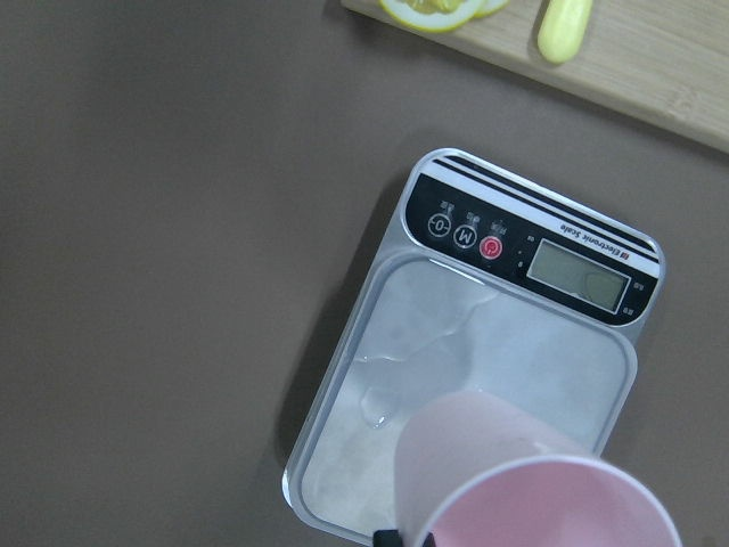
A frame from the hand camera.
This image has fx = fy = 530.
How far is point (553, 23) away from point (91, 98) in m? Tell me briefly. About 0.231 m, straight-line.
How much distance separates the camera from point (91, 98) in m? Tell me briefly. Roughly 0.265 m from the viewpoint.
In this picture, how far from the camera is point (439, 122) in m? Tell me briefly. Looks like 0.282 m.
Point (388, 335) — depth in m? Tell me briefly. Its depth is about 0.253 m.
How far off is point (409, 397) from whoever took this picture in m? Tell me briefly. About 0.257 m.
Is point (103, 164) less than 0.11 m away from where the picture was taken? no
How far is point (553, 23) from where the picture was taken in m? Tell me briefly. Estimated at 0.258 m.
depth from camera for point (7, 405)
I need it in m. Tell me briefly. It's roughly 0.276 m from the lens.
